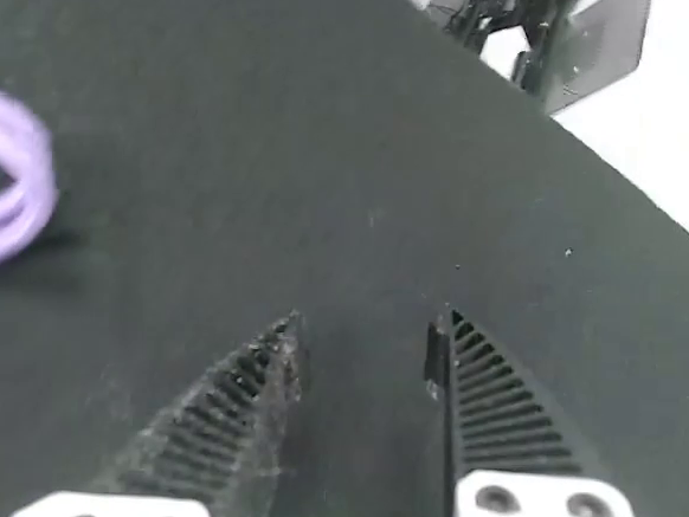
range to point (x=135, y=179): 17.3 cm.
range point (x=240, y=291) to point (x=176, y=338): 2.5 cm.
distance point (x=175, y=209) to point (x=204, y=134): 3.0 cm.
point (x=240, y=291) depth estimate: 17.8 cm.
